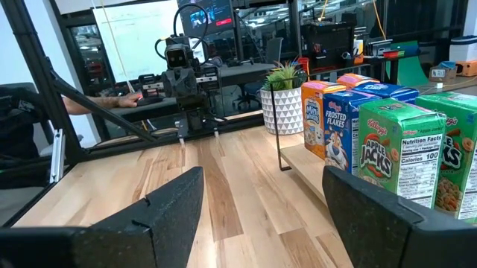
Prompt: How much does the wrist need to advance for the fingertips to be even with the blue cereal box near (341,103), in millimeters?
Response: 206 mm

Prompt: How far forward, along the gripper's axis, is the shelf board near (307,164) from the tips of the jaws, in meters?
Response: 0.275 m

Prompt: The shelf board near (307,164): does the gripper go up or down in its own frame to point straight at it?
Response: Down

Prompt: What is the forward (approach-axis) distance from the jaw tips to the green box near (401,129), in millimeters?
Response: 101 mm

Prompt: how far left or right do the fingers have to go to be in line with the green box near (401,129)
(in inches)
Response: Right by 5.0 in

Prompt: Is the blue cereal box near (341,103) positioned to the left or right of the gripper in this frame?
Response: Right

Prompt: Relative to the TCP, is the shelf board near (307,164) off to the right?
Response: Yes

